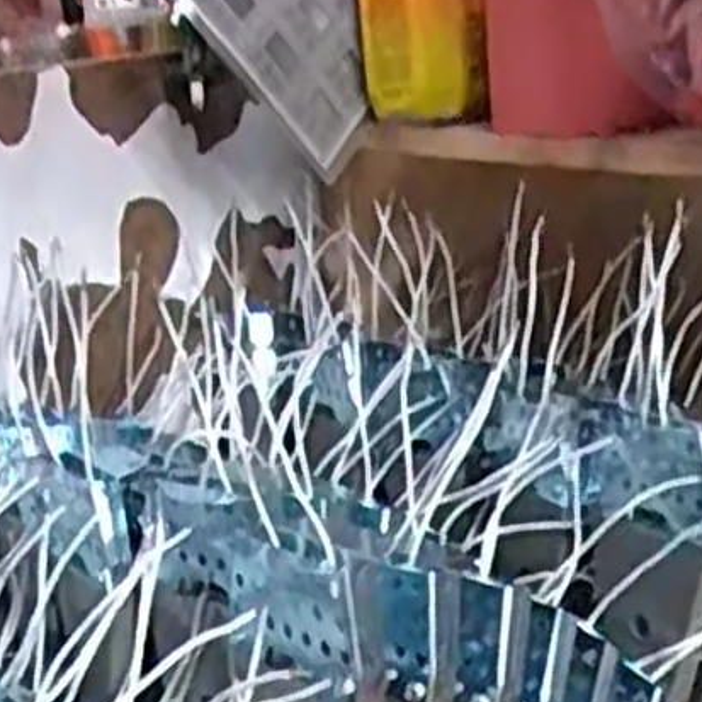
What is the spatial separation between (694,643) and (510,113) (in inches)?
10.86

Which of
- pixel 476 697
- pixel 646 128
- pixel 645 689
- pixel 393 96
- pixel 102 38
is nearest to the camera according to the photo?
pixel 476 697

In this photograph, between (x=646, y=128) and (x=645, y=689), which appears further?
(x=646, y=128)

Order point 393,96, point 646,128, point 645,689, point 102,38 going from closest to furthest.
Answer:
point 645,689 < point 646,128 < point 393,96 < point 102,38

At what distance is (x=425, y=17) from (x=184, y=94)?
0.458ft

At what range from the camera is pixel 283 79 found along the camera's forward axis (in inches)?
25.79

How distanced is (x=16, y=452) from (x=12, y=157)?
0.178 meters

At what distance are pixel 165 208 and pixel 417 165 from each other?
15.6 centimetres

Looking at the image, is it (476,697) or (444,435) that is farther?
(444,435)

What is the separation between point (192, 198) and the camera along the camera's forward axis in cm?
71.0

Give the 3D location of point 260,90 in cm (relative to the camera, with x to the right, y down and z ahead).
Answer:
(-4.8, -13.8, 65.4)

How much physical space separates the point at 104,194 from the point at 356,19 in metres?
0.168

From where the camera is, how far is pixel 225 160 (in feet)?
2.343

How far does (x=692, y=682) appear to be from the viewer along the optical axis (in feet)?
1.625

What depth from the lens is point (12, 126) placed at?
0.630 m

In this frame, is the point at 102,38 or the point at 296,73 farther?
the point at 102,38

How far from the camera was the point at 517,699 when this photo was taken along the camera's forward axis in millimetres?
417

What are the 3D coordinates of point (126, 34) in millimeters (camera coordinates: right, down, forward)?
(-135, -190, 735)

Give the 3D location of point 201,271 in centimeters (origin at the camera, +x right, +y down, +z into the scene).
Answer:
(-8.9, -4.7, 72.5)

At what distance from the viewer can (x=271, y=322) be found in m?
0.705

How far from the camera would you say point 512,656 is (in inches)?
16.18

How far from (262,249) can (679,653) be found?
36.3cm

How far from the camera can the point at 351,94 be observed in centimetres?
69.5
